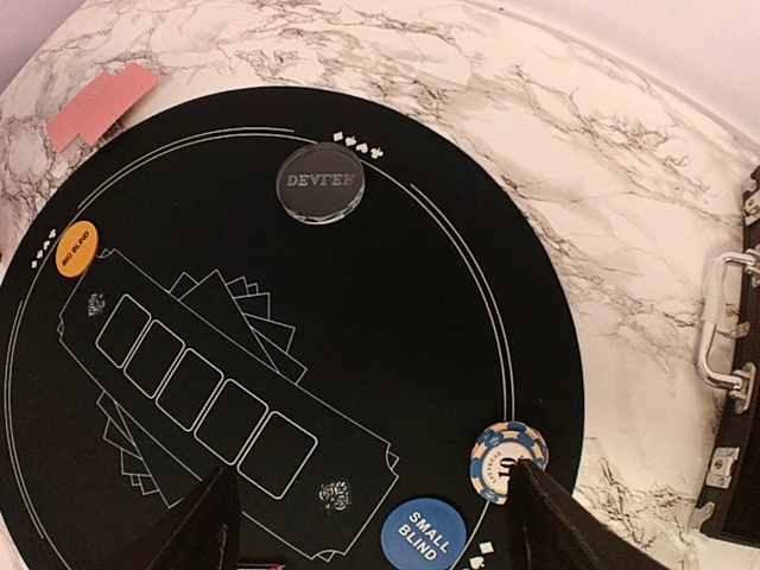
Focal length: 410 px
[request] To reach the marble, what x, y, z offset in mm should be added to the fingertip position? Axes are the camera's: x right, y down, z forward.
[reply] (192, -130, 171)
